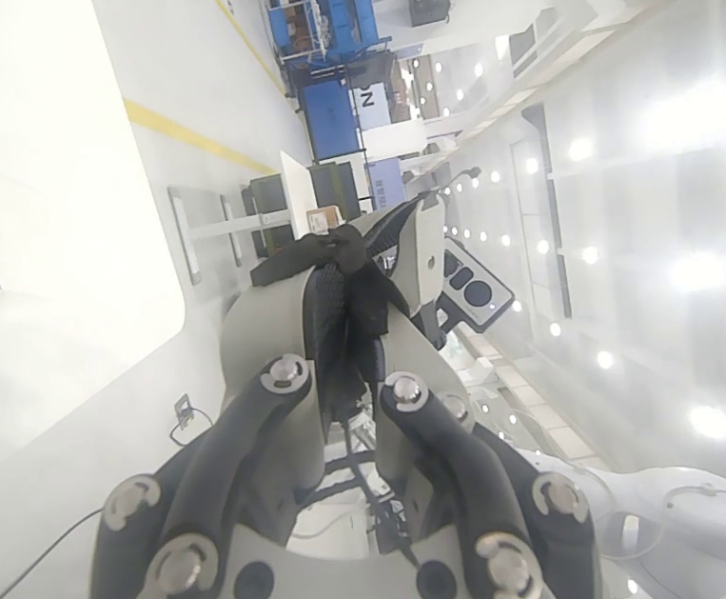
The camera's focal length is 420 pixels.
In this image, is pixel 41,168 over 68 centimeters away from the camera?
no
how far away is pixel 393,182 from pixel 462,6
In cm, please.
233 centimeters
Which is farther out, pixel 462,6 or pixel 393,182?
pixel 393,182
please estimate depth for pixel 404,149
In cm, please.
628 centimeters
Depth of pixel 663,46 from the viewer (cm)?
391 centimeters
between pixel 516,90 and pixel 633,392 which is further from camera
pixel 516,90
